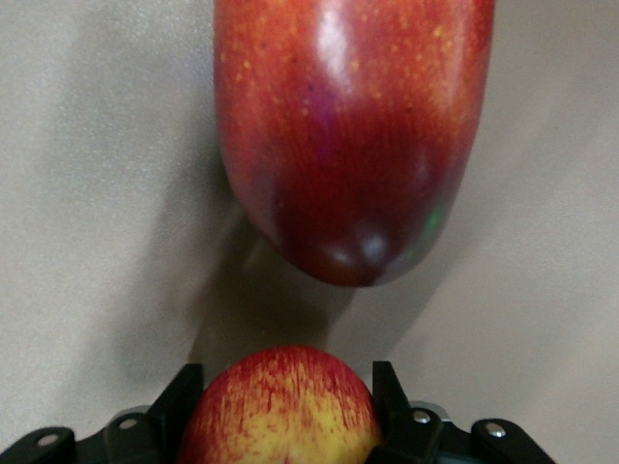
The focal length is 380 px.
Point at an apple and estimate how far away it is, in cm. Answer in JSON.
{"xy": [288, 405], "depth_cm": 10.4}
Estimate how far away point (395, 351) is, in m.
0.167
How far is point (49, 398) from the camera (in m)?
0.141
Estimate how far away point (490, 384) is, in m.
0.187
